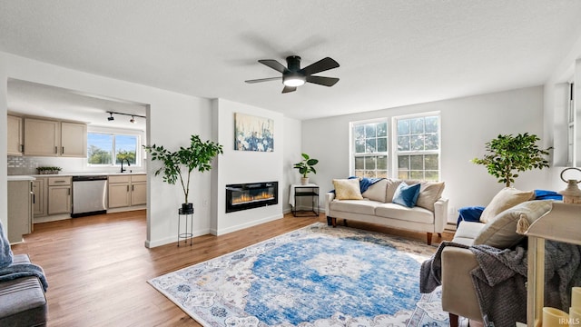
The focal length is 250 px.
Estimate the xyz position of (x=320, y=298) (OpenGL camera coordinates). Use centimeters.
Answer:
(27, -122, -222)

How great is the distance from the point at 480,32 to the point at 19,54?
4434mm

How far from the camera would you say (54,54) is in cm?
252

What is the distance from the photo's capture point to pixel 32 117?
17.2 ft

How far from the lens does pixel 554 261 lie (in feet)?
4.13

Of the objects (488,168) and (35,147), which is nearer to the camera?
(488,168)

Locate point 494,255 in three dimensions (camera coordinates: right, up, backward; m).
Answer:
(1.25, -0.57, -1.51)

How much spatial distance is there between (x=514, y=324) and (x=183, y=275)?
8.98 ft

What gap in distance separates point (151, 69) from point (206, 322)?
2.75 m

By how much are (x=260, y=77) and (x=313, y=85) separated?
818 millimetres

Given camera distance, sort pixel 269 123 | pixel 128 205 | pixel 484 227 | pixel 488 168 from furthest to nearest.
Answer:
pixel 128 205
pixel 269 123
pixel 488 168
pixel 484 227

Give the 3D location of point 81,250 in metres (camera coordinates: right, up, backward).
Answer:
(-2.94, -1.22, -3.45)

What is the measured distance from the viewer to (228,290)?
7.73 feet

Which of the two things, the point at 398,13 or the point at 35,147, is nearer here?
the point at 398,13

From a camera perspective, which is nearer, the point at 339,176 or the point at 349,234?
the point at 349,234

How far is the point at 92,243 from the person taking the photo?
3725 millimetres

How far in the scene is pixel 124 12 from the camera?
5.98ft

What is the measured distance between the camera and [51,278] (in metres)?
2.61

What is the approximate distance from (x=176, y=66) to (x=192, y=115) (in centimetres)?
130

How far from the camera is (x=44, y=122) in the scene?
17.7 feet

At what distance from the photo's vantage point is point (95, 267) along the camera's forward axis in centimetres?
288

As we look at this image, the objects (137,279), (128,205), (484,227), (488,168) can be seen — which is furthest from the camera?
(128,205)

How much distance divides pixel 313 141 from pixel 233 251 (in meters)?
3.67
